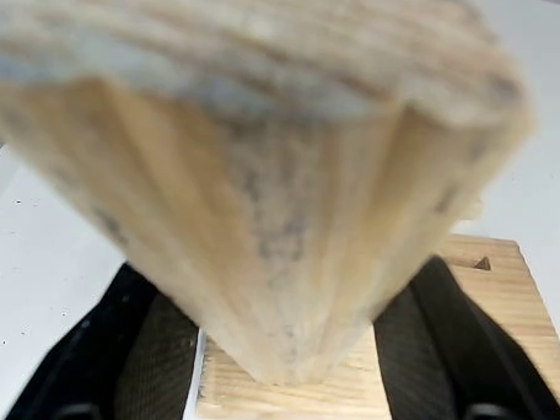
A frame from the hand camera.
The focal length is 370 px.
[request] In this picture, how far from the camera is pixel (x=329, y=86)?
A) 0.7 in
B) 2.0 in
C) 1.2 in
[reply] B)
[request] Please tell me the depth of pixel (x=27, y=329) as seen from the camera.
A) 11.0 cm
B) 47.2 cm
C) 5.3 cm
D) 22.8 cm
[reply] D)
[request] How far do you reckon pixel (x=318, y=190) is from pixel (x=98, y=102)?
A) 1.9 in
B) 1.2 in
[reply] B)
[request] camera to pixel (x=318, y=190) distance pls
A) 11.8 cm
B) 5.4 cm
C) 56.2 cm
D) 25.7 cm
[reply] B)
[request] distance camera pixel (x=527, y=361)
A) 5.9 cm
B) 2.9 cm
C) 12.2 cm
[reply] A)
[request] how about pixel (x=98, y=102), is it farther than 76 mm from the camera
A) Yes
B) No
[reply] B)
